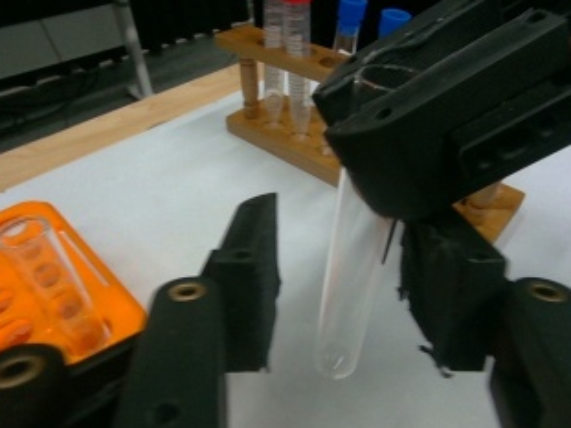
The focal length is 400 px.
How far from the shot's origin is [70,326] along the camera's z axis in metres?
0.16

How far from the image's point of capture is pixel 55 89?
6.118 ft

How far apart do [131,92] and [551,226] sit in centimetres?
183.3

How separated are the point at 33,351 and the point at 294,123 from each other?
0.913 feet

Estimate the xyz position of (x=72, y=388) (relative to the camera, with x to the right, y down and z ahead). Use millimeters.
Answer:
(-34, 28, 64)

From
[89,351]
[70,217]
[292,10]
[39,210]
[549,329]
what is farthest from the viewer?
[70,217]

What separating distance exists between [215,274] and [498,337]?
0.06m

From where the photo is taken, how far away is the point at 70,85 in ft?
6.19

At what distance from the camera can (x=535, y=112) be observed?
0.06 m

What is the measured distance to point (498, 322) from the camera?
7.3 centimetres

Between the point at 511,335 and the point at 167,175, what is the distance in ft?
0.95

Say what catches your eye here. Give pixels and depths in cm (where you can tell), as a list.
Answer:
- wooden rack [307,144]: 32.0 cm
- clear glass test tube [351,276]

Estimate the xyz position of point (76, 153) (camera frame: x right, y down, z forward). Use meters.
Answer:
(-0.197, -0.057, 0.384)

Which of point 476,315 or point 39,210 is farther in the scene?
point 39,210

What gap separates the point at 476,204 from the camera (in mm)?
238

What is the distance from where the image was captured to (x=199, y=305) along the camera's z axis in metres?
0.07

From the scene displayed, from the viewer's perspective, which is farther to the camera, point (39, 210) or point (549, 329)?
point (39, 210)

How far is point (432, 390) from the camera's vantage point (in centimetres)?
18.6
